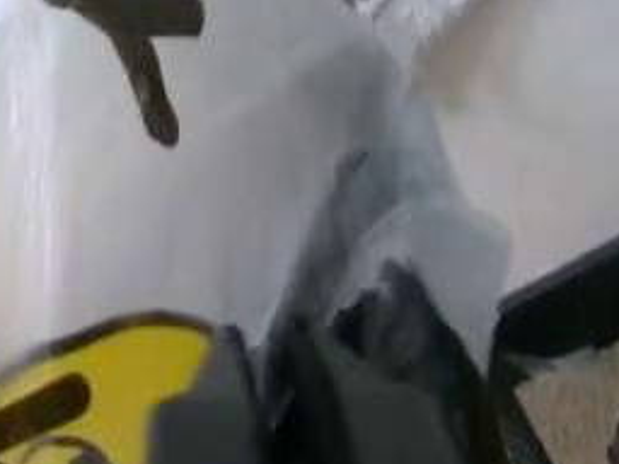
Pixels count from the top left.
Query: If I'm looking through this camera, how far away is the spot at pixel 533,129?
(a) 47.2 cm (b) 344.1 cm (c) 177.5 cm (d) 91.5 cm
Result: (a)
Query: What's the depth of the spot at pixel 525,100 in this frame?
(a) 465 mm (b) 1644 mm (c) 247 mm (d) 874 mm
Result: (a)
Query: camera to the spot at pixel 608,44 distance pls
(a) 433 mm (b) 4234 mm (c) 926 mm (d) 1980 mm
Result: (a)
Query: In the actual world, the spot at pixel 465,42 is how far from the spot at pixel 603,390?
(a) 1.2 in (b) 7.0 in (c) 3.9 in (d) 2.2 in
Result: (b)
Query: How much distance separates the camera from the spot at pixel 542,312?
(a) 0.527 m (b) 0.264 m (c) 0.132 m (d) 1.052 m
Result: (a)
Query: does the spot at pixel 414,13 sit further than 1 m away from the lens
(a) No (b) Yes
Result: (a)
